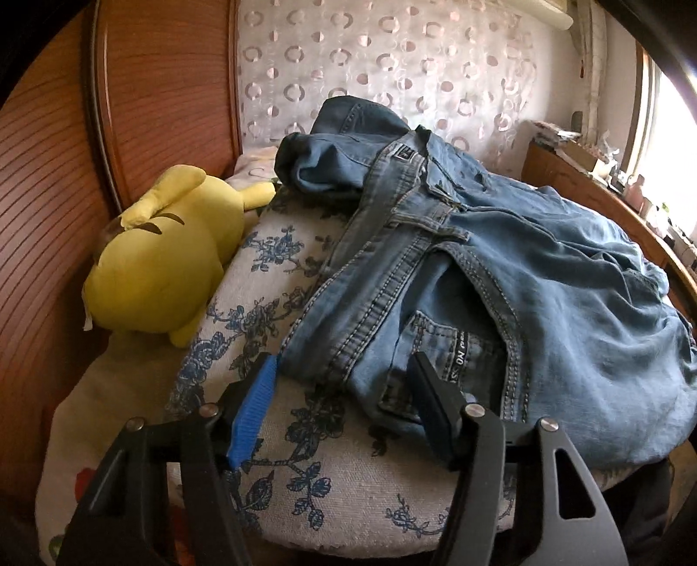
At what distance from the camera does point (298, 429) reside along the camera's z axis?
0.327ft

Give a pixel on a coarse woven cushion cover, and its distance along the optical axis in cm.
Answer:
(279, 270), 16.8 cm

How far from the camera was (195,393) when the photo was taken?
0.352 ft

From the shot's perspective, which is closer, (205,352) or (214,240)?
(205,352)

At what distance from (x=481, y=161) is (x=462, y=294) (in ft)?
6.535

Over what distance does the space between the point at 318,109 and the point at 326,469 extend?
191.6 centimetres

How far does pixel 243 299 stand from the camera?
0.149m

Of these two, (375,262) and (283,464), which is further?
(375,262)

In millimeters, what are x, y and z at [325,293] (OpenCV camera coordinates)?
(-8, 0, 130)

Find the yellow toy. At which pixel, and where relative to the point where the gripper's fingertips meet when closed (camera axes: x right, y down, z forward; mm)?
(161, 270), offset (-222, -63, 150)

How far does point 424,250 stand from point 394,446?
0.101 meters

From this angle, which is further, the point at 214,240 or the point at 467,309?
the point at 214,240

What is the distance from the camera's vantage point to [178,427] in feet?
0.215

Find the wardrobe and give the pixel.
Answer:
[52,183]

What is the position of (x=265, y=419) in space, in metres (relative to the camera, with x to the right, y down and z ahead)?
(-0.032, 0.053, 0.102)

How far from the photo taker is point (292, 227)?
0.203 m

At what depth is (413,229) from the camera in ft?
0.507

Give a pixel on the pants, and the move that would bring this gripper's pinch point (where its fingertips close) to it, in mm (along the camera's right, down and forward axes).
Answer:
[501,261], offset (96, -54, 10)

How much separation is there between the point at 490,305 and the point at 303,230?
0.141 metres

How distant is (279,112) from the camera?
151.1cm

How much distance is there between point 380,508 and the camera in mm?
76
